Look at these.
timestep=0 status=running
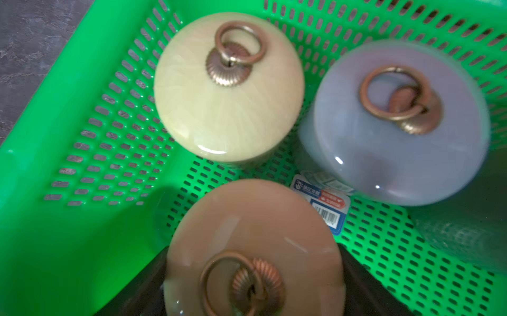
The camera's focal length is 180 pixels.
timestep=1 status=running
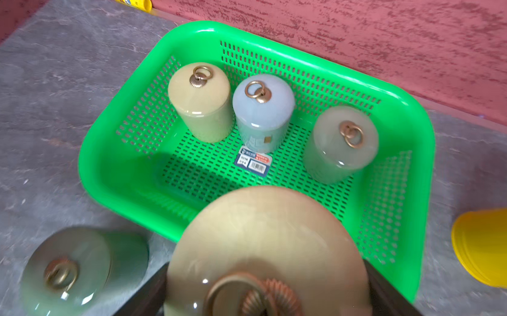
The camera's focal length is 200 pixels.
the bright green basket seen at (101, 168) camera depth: 236 mm
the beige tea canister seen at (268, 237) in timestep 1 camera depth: 76 mm
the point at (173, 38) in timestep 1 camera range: 294 mm
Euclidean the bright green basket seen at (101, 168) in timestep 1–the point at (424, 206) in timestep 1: 352 mm
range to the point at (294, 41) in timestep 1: 405 mm
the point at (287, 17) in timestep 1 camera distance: 371 mm
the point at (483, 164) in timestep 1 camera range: 322 mm
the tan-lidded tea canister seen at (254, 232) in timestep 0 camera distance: 67 mm
